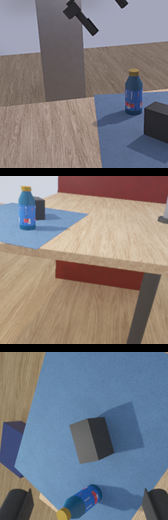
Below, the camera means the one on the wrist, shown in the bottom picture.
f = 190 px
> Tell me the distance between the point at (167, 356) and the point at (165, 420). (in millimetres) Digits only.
123
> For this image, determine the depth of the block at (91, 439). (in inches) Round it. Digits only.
15
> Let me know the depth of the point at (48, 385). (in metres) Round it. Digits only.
0.54
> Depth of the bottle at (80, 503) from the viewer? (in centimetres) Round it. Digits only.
41
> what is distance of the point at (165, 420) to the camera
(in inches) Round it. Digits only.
15
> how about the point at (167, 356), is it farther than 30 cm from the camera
yes
